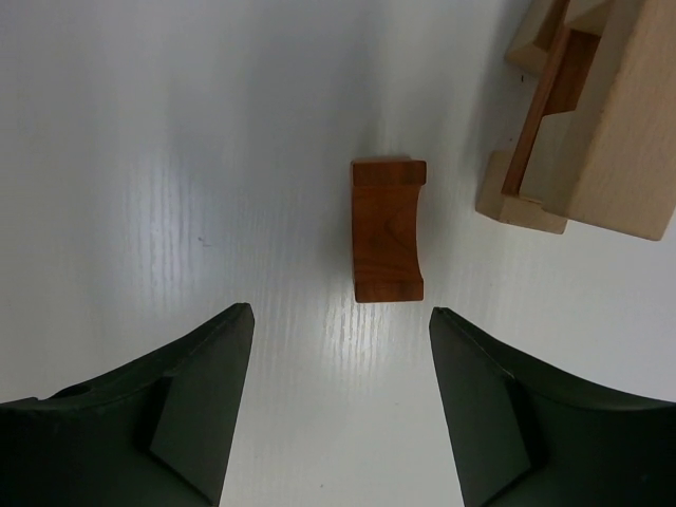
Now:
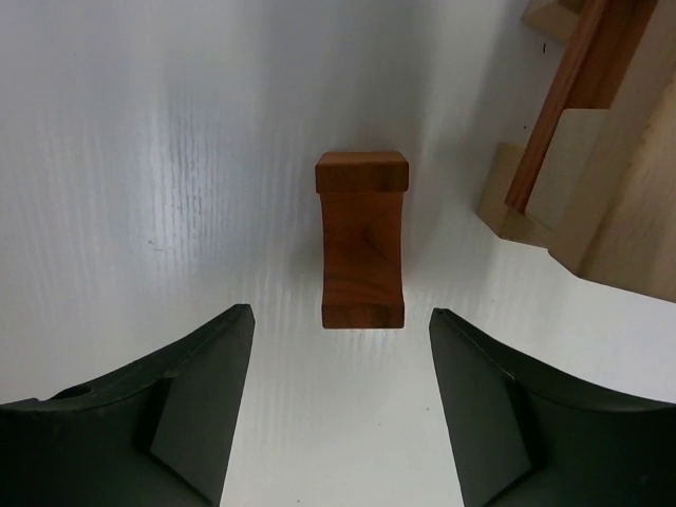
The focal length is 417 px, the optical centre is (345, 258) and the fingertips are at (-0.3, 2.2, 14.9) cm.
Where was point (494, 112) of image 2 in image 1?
[486, 127]
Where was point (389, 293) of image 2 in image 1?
[409, 272]
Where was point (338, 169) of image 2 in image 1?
[371, 166]
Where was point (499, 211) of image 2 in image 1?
[496, 202]
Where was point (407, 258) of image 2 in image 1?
[421, 247]
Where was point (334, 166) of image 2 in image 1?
[367, 164]
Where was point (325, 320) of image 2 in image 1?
[357, 295]
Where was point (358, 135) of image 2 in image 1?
[377, 148]
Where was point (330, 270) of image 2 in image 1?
[358, 255]
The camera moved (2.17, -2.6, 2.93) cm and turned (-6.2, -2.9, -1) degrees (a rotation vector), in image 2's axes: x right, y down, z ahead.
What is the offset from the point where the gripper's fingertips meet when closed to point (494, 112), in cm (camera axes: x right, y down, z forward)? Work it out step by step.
Match in image 1: (486, 127)
Lens distortion: small
Corrected for the turn = (486, 127) rotated by (6.2, 2.9, 1) degrees = (519, 75)
Shift in y = 75 - 112 = -37 px
Pixels from centre = 75 - 258 = -183 px
Depth = (focal length × move down - pixels from centre × move ahead) / shift = (417 × (-2.6) - (-183) × 2.93) / (-37) = (-1084.2 - (-536.19)) / (-37) = -548.01 / (-37) = 14.8 cm
Right of the camera = (x - centre x) × depth / focal length = (494 - 345) × 14.8 / 417 = 5.3 cm
Down from the camera = (y - centre y) × depth / focal length = (112 - 258) × 14.8 / 417 = -5.2 cm
Offset = (right, down, depth) - fingertips = (5.3, -5.2, 14.8) - (-0.3, 2.2, 14.9) = (5.6, -7.4, -0.1) cm
Would closing now pinch that exact spot? no
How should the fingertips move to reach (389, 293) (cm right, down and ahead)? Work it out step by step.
Match in image 1: (409, 272)
Lens distortion: small
Corrected for the turn = (409, 272) rotated by (6.2, 2.9, 1) degrees = (431, 228)
Shift in y = 228 - 293 = -65 px
Pixels from centre = 228 - 258 = -30 px
Depth = (focal length × move down - pixels from centre × move ahead) / shift = (417 × (-2.6) - (-30) × 2.93) / (-65) = (-1084.2 - (-87.9)) / (-65) = -996.3 / (-65) = 15.3 cm
Right of the camera = (x - centre x) × depth / focal length = (389 - 345) × 15.3 / 417 = 1.6 cm
Down from the camera = (y - centre y) × depth / focal length = (293 - 258) × 15.3 / 417 = 1.3 cm
Offset = (right, down, depth) - fingertips = (1.6, 1.3, 15.3) - (-0.3, 2.2, 14.9) = (1.9, -0.9, 0.4) cm
Would closing now pinch that exact spot? maybe
